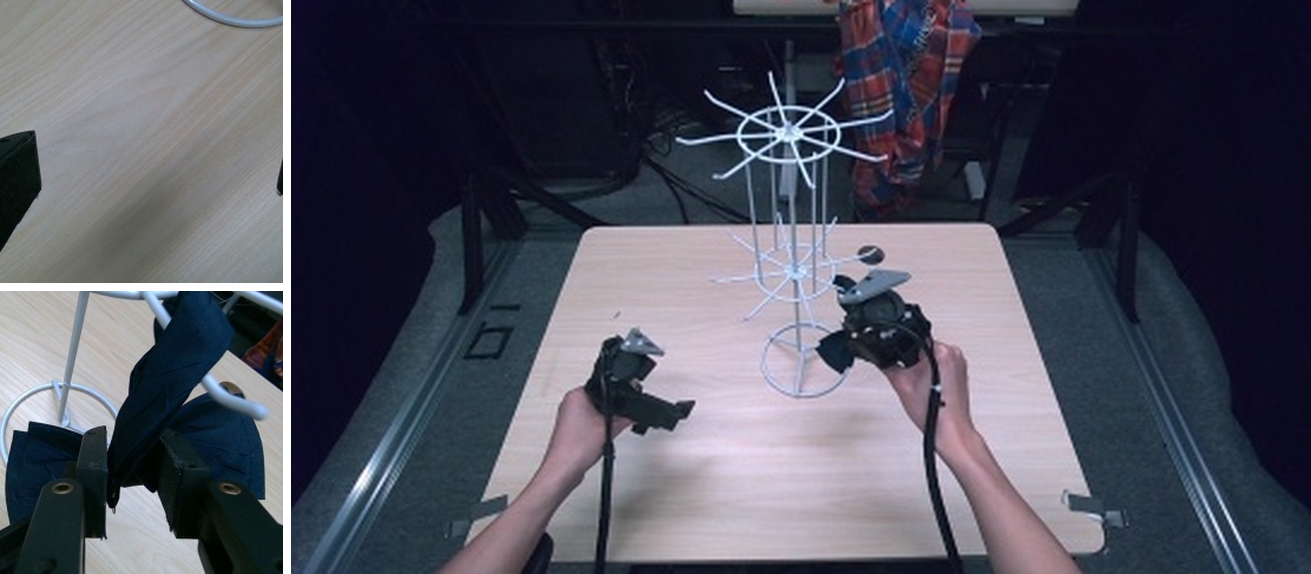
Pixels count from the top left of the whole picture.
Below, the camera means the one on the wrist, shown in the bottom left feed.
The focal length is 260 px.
The distance between the camera and the surface at (44, 415) comes out to 27.2 centimeters.
Between the surface at (263, 401) and the surface at (6, 543), the distance is 42.3 centimeters.
The distance from the surface at (268, 503) to the surface at (58, 318) is 36.2 centimeters.
Of the surface at (6, 543) and the surface at (268, 503), the shallower in depth is the surface at (6, 543).
Comparing how far the surface at (58, 318) and the surface at (16, 527) are from the camera, the nearer is the surface at (16, 527).
